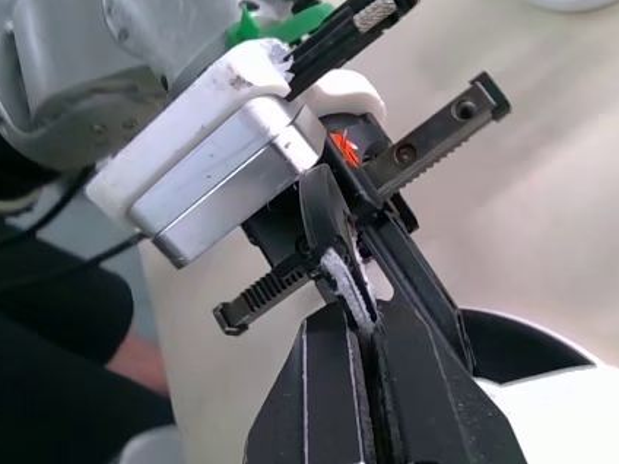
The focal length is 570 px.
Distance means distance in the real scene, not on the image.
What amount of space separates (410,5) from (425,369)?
0.080 m

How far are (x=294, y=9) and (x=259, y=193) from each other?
0.098 meters

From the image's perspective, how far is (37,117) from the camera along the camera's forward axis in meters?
0.204

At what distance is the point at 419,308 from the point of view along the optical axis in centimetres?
16.2

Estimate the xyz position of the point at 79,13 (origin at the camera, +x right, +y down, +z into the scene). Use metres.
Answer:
(-0.075, -0.071, 0.192)

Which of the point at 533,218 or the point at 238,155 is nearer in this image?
the point at 238,155

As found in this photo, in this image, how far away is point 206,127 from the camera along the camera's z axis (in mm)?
112

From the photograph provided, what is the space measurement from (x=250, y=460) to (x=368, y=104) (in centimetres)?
14.4

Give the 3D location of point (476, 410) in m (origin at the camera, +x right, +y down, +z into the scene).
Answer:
(0.020, 0.021, 0.065)

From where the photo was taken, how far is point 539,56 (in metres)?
0.238

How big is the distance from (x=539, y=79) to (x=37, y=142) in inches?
7.81

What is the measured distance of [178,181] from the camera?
0.378ft

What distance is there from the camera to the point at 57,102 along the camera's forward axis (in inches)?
7.81

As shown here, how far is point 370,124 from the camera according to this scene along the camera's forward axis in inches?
7.34

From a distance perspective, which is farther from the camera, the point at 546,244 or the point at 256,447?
the point at 546,244

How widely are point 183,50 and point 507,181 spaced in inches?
5.05

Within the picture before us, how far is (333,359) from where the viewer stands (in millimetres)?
76

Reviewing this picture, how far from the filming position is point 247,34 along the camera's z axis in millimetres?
170

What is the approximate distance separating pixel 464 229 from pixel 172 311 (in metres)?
0.161

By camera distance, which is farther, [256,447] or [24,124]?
[24,124]

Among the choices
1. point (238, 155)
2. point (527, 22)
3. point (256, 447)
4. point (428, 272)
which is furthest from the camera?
point (527, 22)

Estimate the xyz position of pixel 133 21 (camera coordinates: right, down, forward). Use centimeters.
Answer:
(-5.3, -6.3, 17.7)

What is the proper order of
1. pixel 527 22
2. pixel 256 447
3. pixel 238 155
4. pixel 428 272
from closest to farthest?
pixel 256 447 → pixel 238 155 → pixel 428 272 → pixel 527 22
